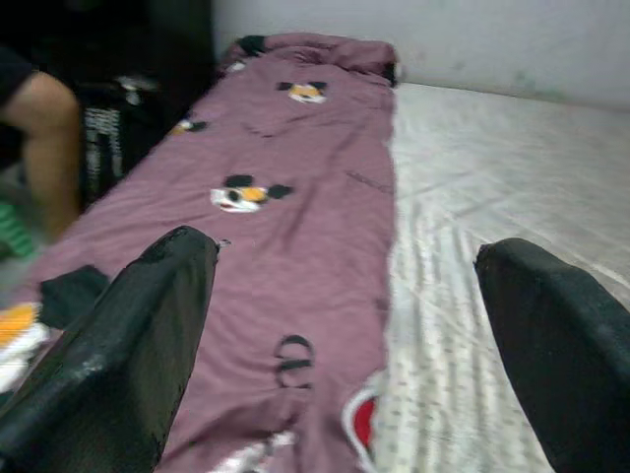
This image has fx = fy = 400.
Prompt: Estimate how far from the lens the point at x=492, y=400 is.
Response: Roughly 0.455 meters from the viewpoint.

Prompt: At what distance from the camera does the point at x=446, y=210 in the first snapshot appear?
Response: It's roughly 0.747 meters from the lens.

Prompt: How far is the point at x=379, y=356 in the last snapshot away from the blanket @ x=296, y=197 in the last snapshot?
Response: roughly 0.337 meters

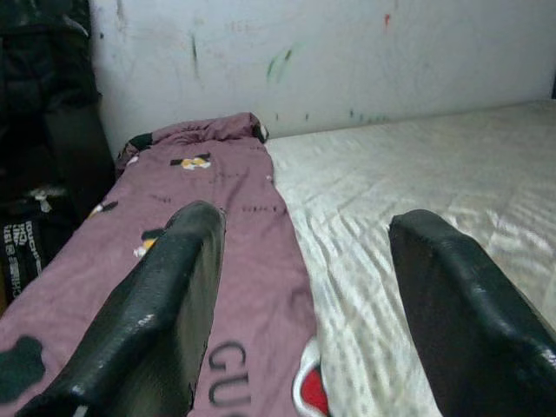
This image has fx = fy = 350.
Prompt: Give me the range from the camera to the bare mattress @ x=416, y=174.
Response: Approximately 0.922 meters.

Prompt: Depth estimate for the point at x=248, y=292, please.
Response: The depth is 0.516 meters.

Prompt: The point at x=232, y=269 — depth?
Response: Around 0.575 meters.

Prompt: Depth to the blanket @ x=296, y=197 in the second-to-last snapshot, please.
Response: Depth: 0.698 meters.

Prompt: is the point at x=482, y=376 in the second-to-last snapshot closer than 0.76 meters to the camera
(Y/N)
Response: Y

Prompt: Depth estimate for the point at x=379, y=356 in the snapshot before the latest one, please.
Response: Its depth is about 0.447 meters.

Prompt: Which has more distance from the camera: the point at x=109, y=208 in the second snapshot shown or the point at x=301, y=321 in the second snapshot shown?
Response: Farther: the point at x=109, y=208 in the second snapshot shown

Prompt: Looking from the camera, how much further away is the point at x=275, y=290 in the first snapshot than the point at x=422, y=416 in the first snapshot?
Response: Just about 0.090 meters.

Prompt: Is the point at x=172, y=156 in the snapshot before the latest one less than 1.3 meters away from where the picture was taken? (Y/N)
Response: Y

